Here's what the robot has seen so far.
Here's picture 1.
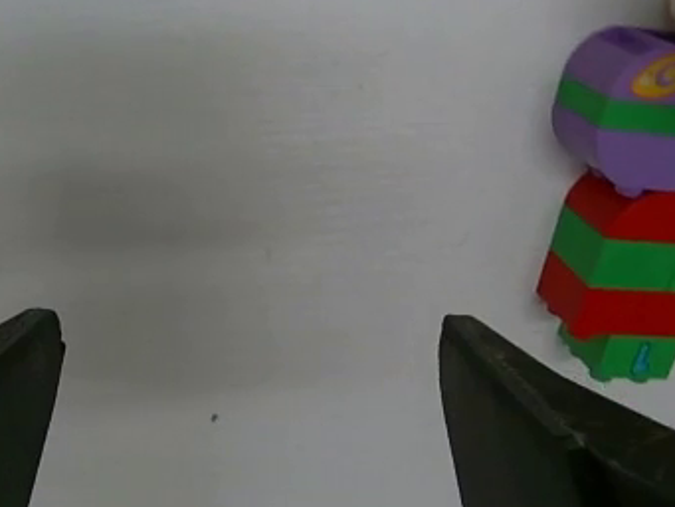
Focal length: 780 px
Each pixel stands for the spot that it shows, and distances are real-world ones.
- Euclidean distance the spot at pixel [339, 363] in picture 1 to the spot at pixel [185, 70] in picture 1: 13cm
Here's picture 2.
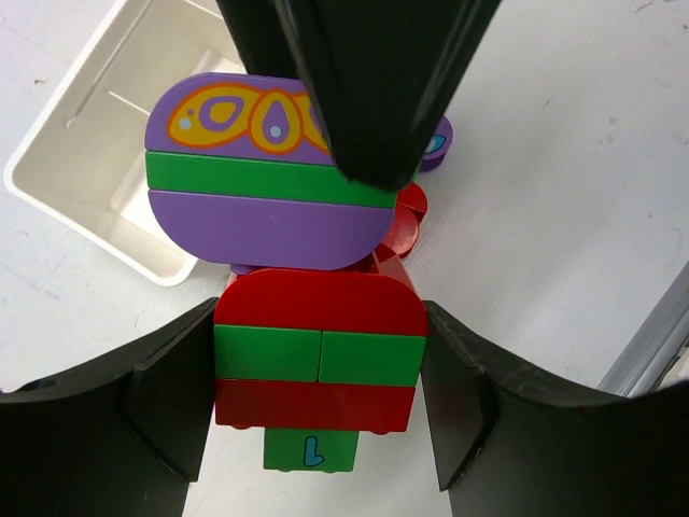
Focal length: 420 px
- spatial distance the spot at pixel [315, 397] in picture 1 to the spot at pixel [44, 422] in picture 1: 19cm
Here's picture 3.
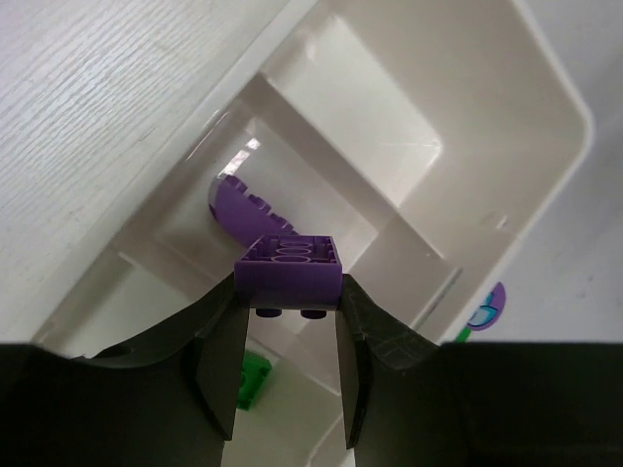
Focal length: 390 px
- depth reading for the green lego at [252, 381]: 23cm
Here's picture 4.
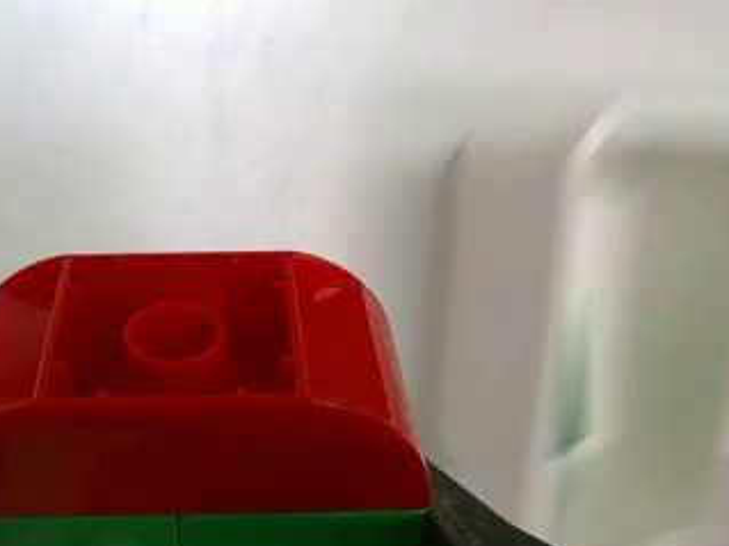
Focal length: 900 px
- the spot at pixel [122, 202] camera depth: 30cm
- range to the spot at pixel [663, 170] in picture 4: 36cm
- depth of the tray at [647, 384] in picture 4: 36cm
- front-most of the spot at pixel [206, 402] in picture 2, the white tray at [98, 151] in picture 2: the spot at pixel [206, 402] in picture 2
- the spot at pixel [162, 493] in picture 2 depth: 10cm
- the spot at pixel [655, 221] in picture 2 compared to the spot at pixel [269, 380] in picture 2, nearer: the spot at pixel [269, 380] in picture 2
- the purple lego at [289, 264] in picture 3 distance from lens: 12cm
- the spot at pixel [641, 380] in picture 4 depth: 36cm
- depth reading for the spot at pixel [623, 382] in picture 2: 31cm
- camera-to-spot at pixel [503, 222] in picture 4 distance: 31cm
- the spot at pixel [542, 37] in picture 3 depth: 16cm
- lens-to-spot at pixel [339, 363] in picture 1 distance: 31cm
